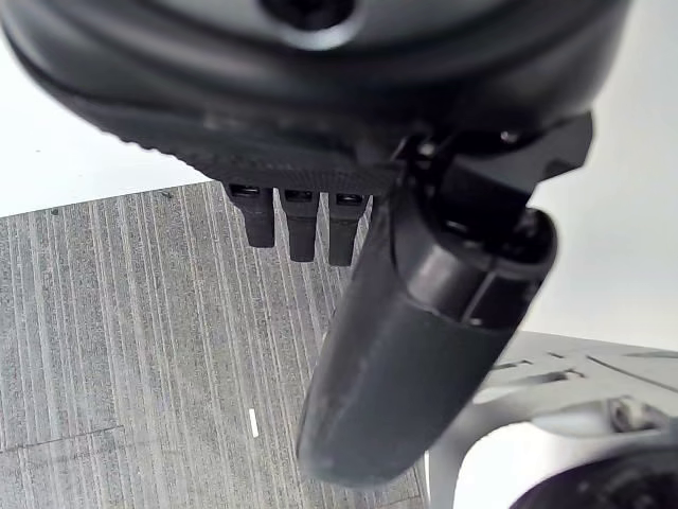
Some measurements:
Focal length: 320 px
range the surface at [206, 73] to the surface at [125, 283] (inches)	27.8
the surface at [341, 424] observed depth (inches)	2.7
the surface at [379, 460] vs the surface at [125, 283] closest	surface at [379, 460]
